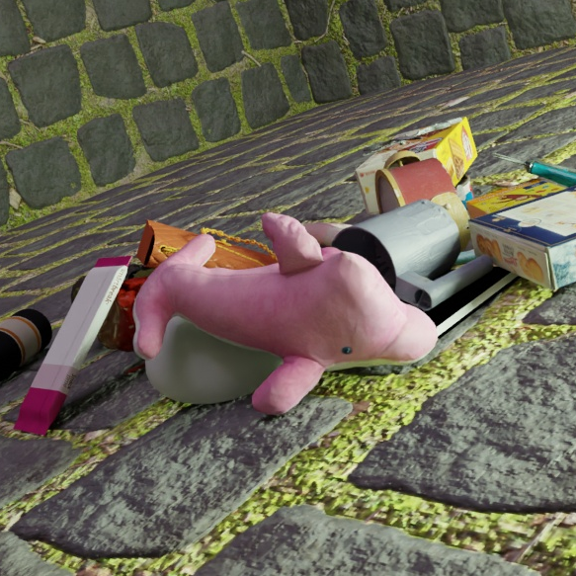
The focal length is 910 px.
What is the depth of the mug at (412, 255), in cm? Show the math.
Opposite edges: (373, 216), (447, 300)
Actual size ≈ 10.6 cm
Size in the image = √((447 − 373)² + (300 − 216)²) = 112 px
Depth = focal length × actual size ÷ size in the image = 910 × 10.6 ÷ 112 = 86.1 cm
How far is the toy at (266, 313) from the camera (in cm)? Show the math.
Opposite edges: (133, 320), (433, 322)
Actual size ≈ 25.2 cm
Size in the image = √((433 − 133)² + (322 − 320)²) = 300 px
Depth = focal length × actual size ÷ size in the image = 910 × 25.2 ÷ 300 = 76.4 cm
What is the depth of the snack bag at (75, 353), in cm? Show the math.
Opposite edges: (117, 256), (28, 433)
Actual size ≈ 19.9 cm
Size in the image = √((117 − 28)² + (433 − 256)²) = 198 px
Depth = focal length × actual size ÷ size in the image = 910 × 19.9 ÷ 198 = 91.5 cm
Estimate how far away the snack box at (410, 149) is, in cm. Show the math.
Opposite edges: (358, 184), (474, 142)
Actual size ≈ 16.2 cm
Size in the image = √((474 − 358)² + (184 − 142)²) = 123 px
Depth = focal length × actual size ÷ size in the image = 910 × 16.2 ÷ 123 = 119.9 cm
